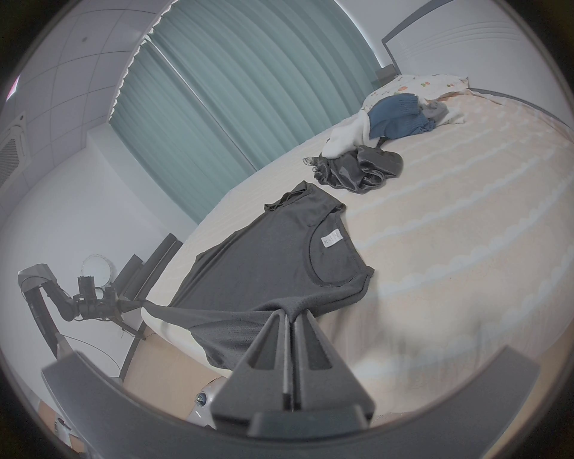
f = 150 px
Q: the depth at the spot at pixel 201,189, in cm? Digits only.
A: 207.7
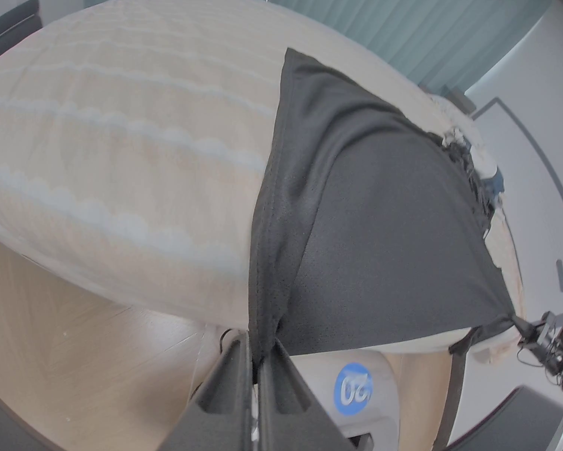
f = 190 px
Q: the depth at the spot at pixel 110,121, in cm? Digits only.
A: 10.5
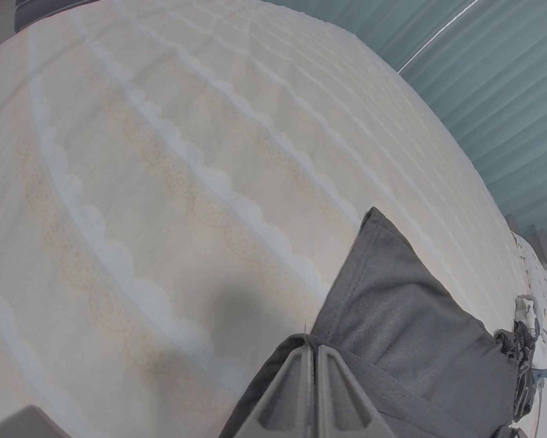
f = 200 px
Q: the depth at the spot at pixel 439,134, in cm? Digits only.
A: 57.1
